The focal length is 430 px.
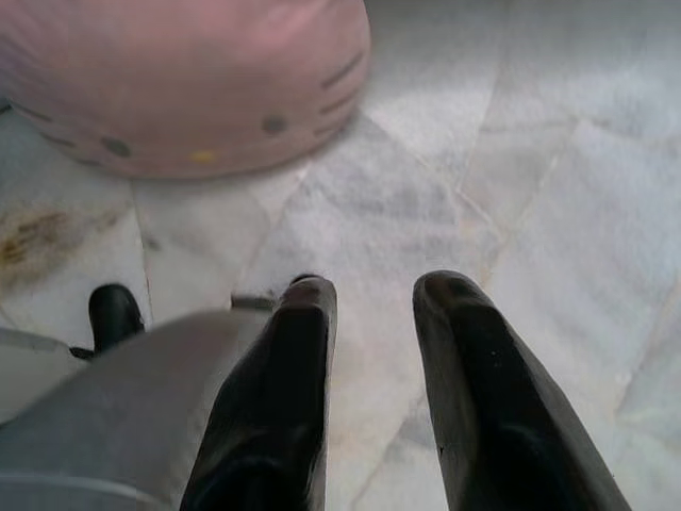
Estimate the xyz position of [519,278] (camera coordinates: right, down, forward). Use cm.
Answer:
(27.3, 4.1, 64.4)

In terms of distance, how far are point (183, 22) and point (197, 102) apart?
0.08 meters

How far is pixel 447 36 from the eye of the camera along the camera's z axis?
25.64 inches

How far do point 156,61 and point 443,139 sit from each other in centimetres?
40.9

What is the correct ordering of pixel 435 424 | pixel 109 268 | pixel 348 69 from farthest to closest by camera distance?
pixel 109 268, pixel 348 69, pixel 435 424

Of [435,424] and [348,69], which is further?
[348,69]

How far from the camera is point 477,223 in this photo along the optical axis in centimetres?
64.3

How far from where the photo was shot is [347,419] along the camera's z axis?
63.9 centimetres

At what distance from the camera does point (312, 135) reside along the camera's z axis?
1.891 feet

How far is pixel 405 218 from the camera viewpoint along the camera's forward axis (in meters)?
0.64

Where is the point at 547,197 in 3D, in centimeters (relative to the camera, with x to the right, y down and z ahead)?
(31.7, -8.2, 64.7)

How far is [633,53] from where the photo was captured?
2.150 feet

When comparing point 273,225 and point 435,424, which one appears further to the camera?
point 273,225

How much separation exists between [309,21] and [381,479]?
616 millimetres

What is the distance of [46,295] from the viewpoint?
2.093 ft

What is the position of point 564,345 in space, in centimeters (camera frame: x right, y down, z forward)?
(34.3, 14.2, 64.5)

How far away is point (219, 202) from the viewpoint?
0.64 m

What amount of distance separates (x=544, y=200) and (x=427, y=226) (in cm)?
18.4

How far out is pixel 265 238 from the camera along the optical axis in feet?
2.10

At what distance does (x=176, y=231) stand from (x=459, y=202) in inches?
16.77

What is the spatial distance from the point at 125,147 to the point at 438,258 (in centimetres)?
44.6

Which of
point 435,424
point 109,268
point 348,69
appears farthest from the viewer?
point 109,268

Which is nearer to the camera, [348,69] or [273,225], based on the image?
[348,69]
